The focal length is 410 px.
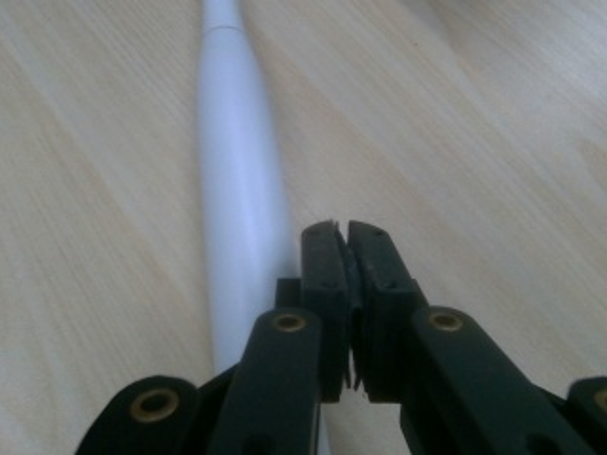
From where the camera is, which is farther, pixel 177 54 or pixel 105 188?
pixel 177 54

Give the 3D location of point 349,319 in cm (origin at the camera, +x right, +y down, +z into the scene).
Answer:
(0.9, 1.8, 7.9)

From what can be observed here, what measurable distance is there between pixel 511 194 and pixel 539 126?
3.4 cm

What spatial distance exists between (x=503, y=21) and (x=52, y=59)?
0.182 m

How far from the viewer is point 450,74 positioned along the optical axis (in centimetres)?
16.3

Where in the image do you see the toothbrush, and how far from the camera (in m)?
(239,171), 0.110 m

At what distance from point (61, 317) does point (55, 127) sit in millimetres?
66

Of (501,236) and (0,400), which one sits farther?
(501,236)

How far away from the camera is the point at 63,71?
150 mm

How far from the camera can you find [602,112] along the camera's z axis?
16.2 centimetres

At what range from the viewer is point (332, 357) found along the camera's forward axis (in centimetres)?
7.6

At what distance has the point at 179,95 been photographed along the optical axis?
15.0cm

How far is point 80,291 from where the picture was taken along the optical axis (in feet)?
0.405

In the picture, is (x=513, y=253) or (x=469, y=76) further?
(x=469, y=76)

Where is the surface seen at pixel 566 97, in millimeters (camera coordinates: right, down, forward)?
(105, -52, 164)

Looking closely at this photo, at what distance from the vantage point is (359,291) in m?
0.082

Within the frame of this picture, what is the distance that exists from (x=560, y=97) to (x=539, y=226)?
0.193ft

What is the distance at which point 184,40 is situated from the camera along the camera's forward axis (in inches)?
6.23
